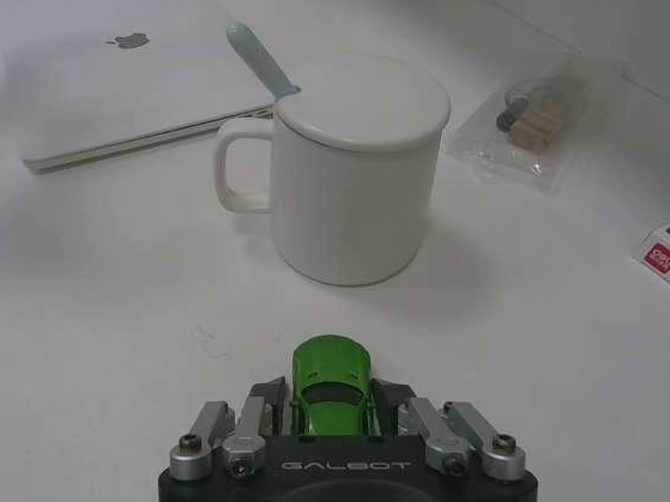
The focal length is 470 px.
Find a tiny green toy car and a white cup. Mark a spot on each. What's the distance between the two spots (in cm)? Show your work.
Tiny green toy car: pixel (331, 389), depth ≈ 20.3 cm
White cup: pixel (345, 171), depth ≈ 21.2 cm
Difference across the image ≈ 9.7 cm
Depth difference = 21.2 − 20.3 = 0.9 cm
Straight-line distance = √(difference across the image² + depth difference²) = √(9.7² + 0.9²) = 9.7 cm
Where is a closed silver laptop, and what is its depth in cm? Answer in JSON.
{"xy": [127, 80], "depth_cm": 39.2}
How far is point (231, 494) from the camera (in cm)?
11.2
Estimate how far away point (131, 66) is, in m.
0.407
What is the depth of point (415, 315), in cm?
25.8
